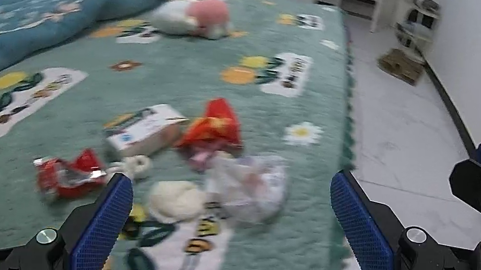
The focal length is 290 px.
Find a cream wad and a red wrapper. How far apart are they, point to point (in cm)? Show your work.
Cream wad: at (176, 197), depth ≈ 37.3 cm
Red wrapper: at (69, 171), depth ≈ 37.0 cm
Offset in the image plane ≈ 16.5 cm
Depth offset = 37.3 − 37.0 = 0.3 cm
Total distance = √(offset in the image plane² + depth offset²) = √(16.5² + 0.3²) = 16.5 cm
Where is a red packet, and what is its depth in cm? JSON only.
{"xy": [215, 129], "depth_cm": 44.9}
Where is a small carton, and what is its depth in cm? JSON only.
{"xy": [143, 129], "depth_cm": 46.6}
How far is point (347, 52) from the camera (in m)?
1.01
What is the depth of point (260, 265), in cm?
30.5
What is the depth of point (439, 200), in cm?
103.3
